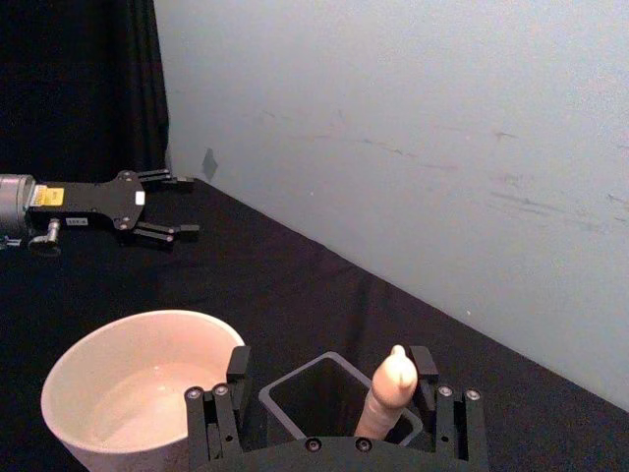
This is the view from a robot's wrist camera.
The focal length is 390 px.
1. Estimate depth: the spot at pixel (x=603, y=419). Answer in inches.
13.2 inches
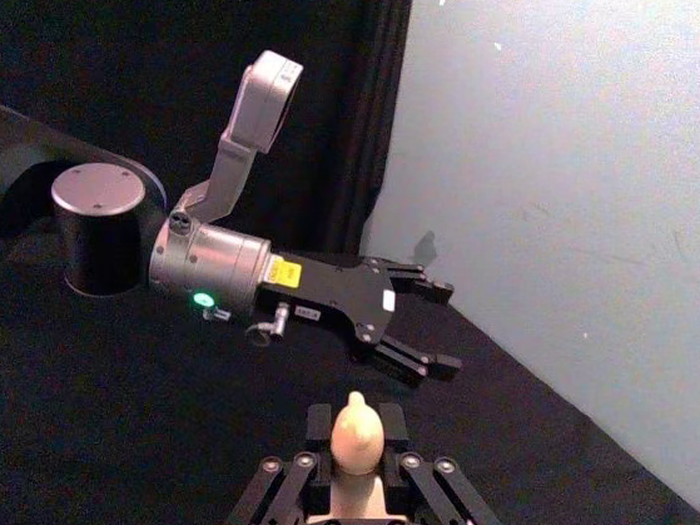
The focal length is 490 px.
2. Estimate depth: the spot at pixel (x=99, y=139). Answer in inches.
33.0 inches
